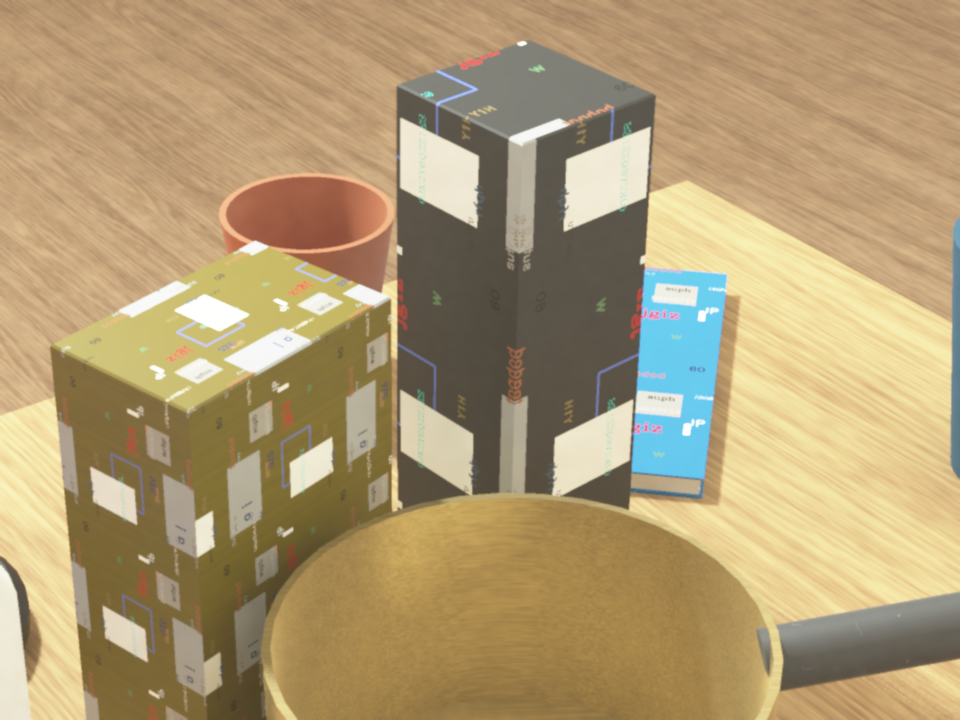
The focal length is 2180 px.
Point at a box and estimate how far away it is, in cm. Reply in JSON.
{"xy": [214, 472], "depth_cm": 71.5}
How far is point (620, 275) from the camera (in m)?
0.826
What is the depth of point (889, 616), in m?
0.717
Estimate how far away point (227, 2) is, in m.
3.927
